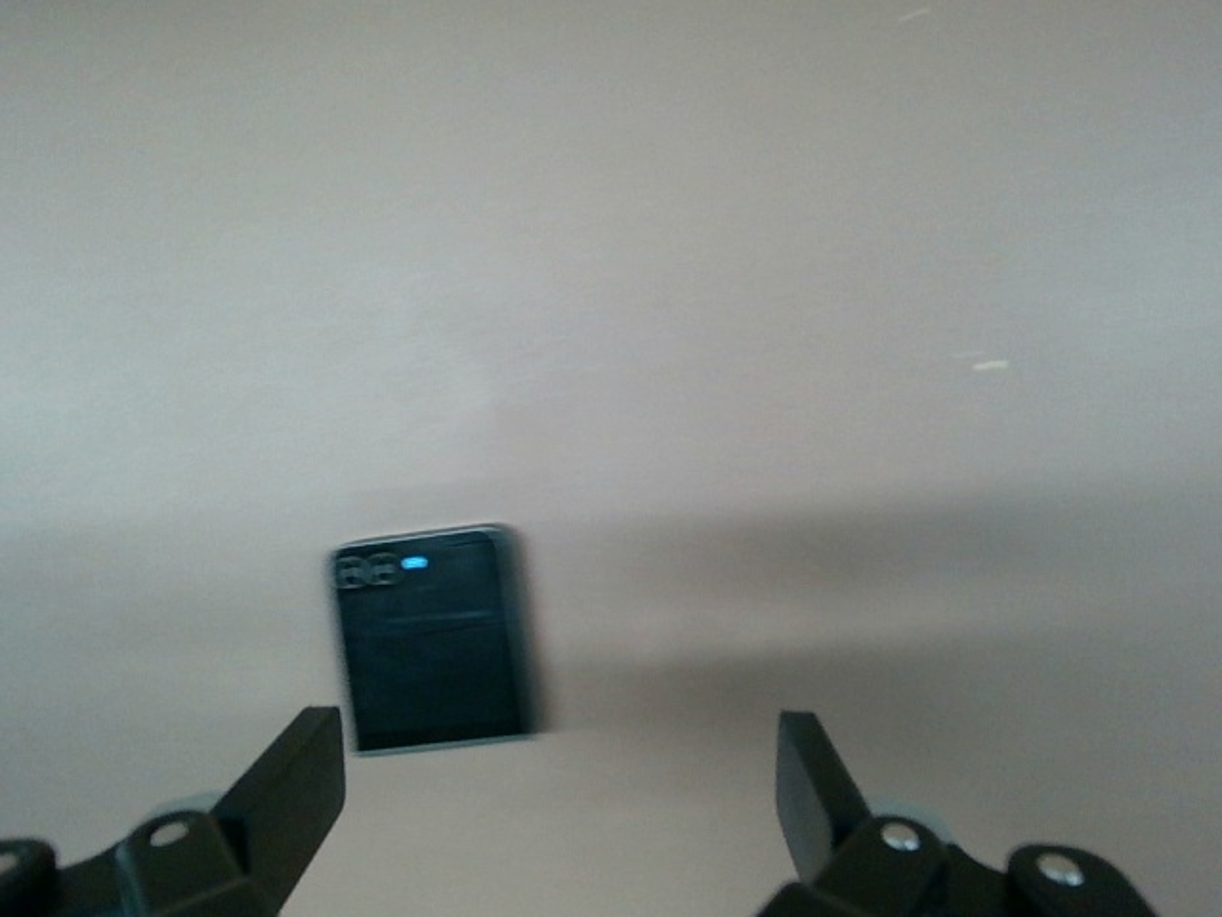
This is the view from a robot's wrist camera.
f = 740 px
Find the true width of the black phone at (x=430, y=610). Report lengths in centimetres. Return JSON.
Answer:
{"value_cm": 7.5}
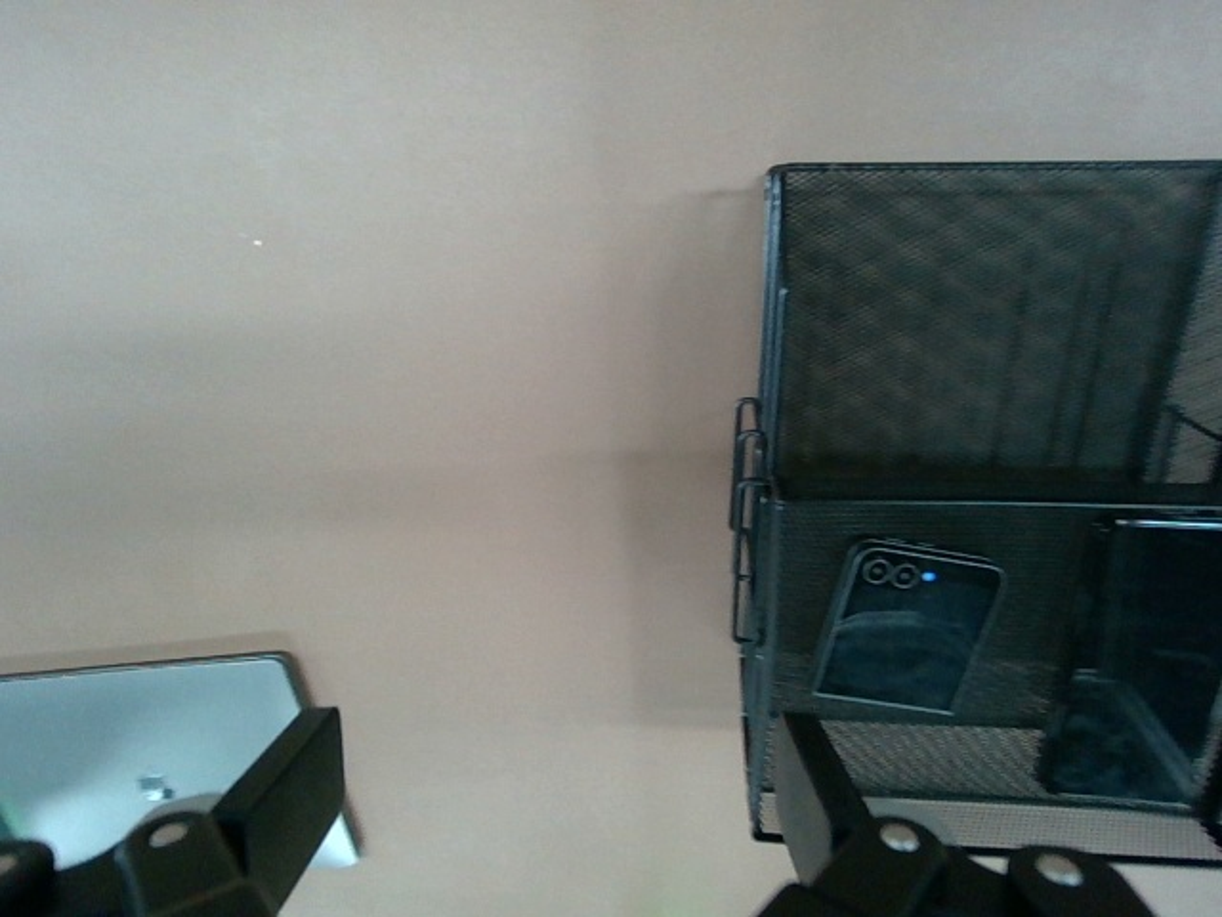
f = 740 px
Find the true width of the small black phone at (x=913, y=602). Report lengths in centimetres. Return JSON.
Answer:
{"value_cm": 7.5}
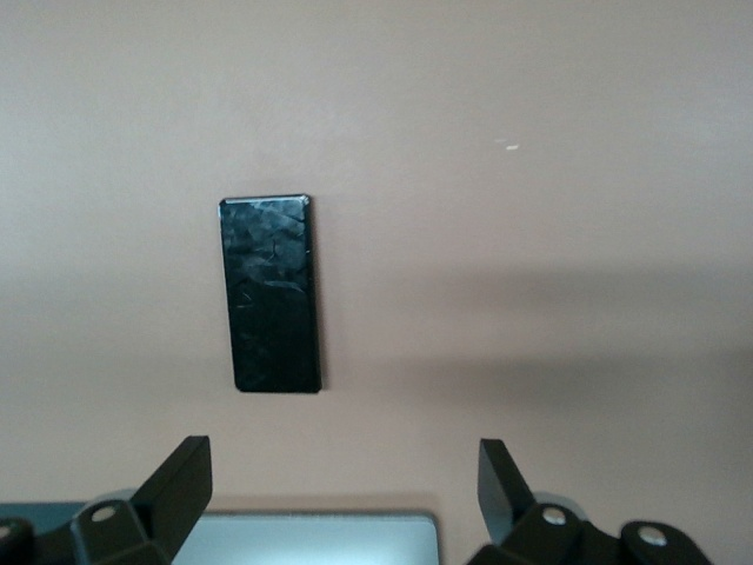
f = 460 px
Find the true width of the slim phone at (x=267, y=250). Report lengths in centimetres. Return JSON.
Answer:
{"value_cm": 7.3}
